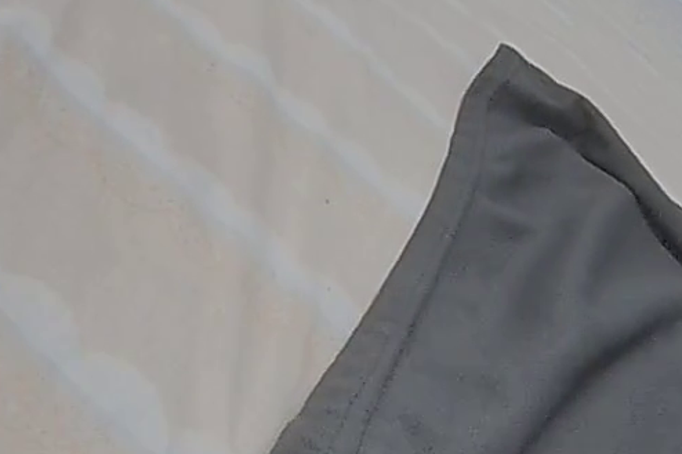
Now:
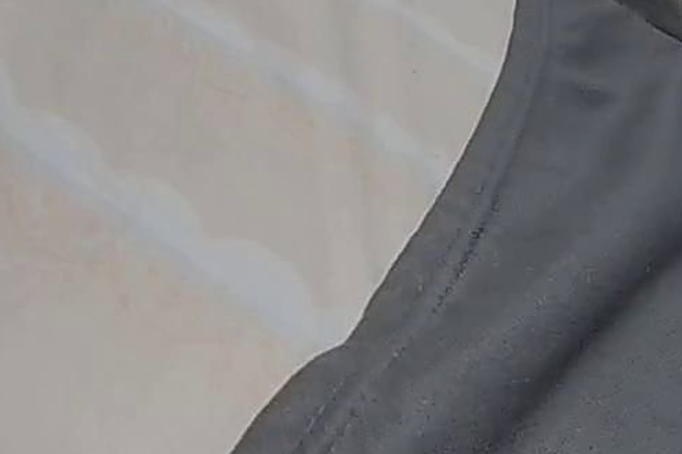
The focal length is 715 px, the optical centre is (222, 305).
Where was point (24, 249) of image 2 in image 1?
out of view
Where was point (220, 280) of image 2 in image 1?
[85, 391]
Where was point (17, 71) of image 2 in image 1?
out of view
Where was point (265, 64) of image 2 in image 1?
[179, 180]
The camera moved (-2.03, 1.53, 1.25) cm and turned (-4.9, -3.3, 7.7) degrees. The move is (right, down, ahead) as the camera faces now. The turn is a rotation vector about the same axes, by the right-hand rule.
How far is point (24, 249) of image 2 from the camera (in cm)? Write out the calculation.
Same point in image 1: out of view, so can't triangulate
Estimated depth ≈ 14.9 cm
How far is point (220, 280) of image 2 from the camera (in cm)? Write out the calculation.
Same point in image 1: (85, 391)
Lens distortion: small
Without the rotation = (85, 391) rotated by (4.9, 3.3, -7.7) degrees = (136, 344)
Disparity in x = 136 - 220 = -84 px
Pixels from centre = 136 - 222 = -86 px
Depth = (focal length * move right - pixels from centre * move ahead) / disparity = (715 * (-2.03) - (-86) * 1.25) / (-84) = (-1451.45 - (-107.5)) / (-84) = -1343.95 / (-84) = 16.0 cm
